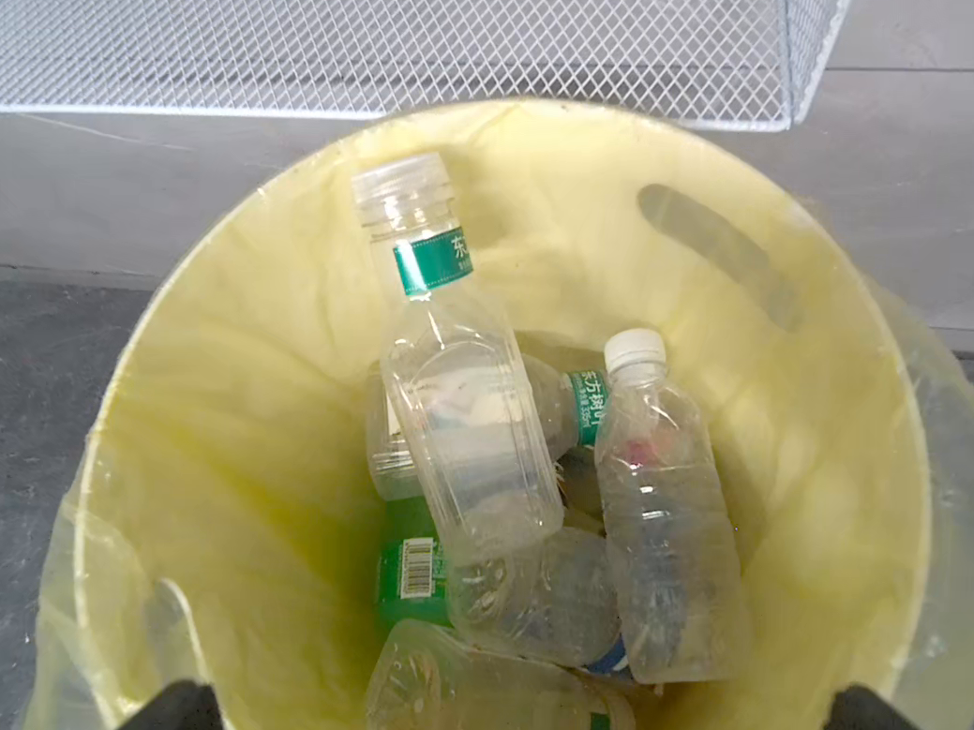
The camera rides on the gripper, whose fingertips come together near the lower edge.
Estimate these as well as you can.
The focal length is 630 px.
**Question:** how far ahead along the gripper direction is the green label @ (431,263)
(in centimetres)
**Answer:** About 18.4 centimetres, forward only.

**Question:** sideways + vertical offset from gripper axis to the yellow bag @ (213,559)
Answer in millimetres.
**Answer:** You'd move 114 millimetres to the left and 86 millimetres down.

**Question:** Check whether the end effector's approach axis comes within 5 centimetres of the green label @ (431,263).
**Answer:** yes

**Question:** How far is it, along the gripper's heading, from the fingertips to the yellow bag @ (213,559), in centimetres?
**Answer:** 12.0 centimetres or so.

